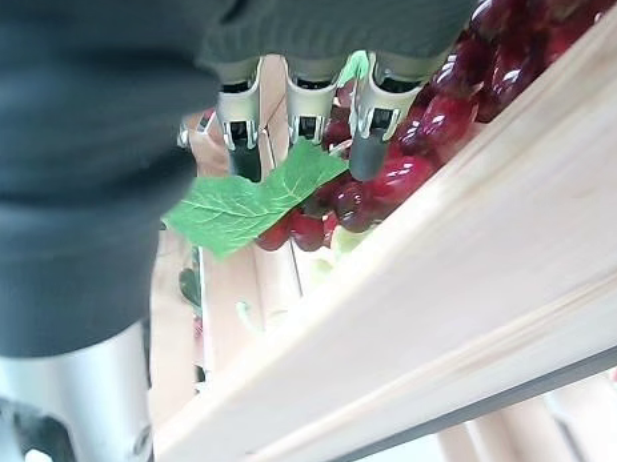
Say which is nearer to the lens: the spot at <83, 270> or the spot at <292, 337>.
the spot at <83, 270>

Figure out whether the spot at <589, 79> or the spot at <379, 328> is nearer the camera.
the spot at <589, 79>

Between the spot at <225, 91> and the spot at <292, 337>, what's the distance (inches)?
around 3 inches

